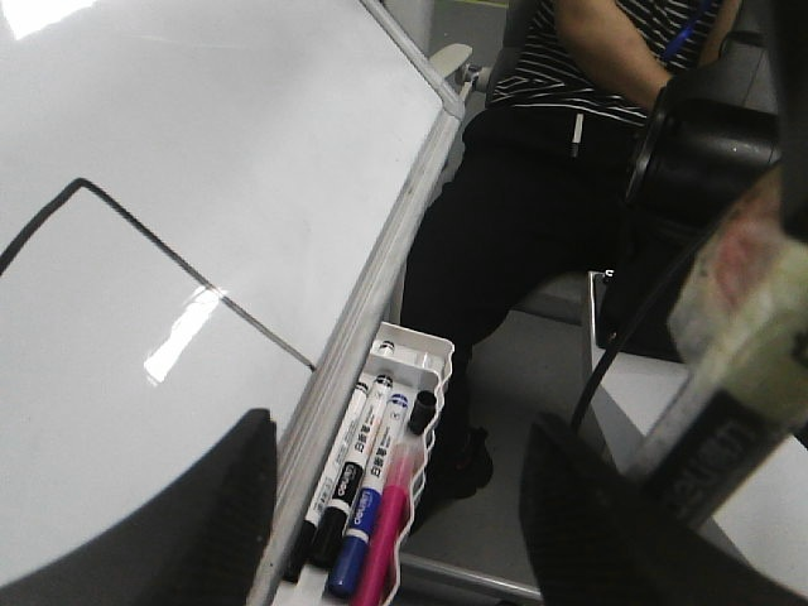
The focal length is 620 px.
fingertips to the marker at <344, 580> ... 11 inches
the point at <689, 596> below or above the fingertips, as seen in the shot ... below
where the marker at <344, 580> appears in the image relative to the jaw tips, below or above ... below
